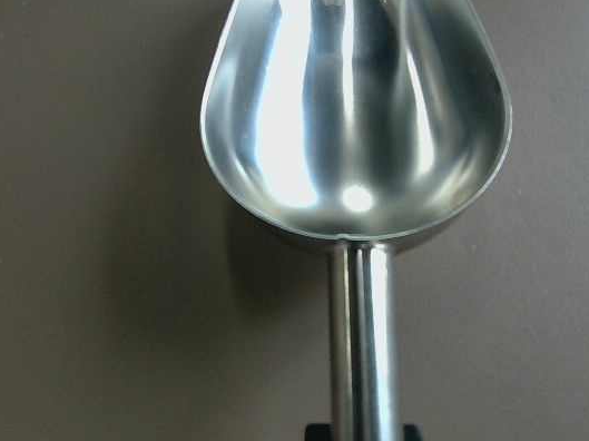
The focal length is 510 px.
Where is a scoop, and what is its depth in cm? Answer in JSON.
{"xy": [356, 111], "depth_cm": 17.7}
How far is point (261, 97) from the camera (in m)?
0.171
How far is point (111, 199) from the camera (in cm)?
19.7
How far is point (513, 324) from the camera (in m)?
0.179
